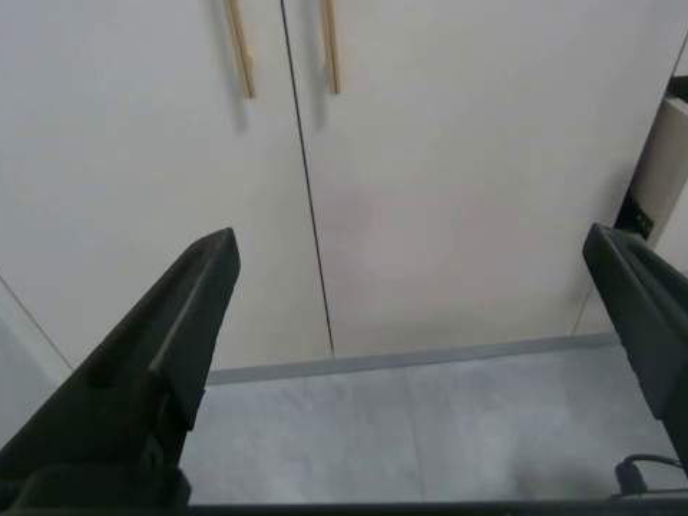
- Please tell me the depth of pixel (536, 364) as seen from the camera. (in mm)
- about 849 mm
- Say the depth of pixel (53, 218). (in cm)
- about 53.2 cm
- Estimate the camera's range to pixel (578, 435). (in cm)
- about 74.9 cm
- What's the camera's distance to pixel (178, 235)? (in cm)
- about 56.2 cm
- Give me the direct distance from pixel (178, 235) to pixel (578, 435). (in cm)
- about 69.6 cm
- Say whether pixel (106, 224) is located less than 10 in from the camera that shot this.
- no
